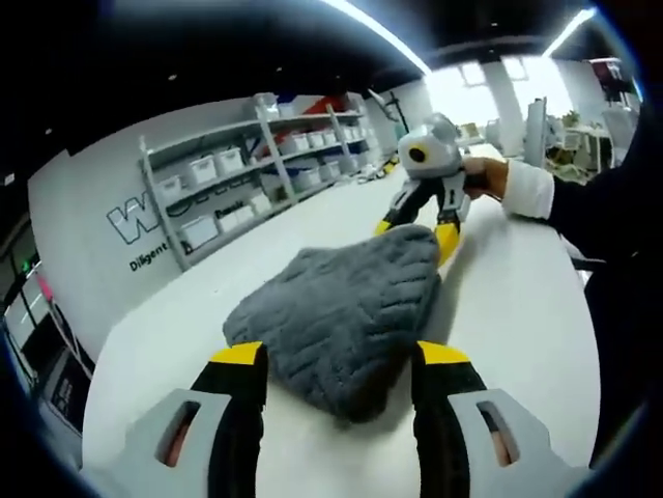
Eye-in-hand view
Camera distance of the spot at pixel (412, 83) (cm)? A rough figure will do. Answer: Looks like 442 centimeters.
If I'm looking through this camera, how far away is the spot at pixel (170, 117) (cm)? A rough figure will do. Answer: The spot at pixel (170, 117) sits about 190 centimeters away.
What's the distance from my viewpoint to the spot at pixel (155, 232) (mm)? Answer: I'd estimate 1883 millimeters.
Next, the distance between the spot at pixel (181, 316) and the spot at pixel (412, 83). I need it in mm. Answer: Around 6566 millimeters, point to point.
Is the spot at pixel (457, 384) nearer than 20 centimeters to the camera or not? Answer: yes
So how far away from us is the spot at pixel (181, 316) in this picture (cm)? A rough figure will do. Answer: About 38 centimeters.
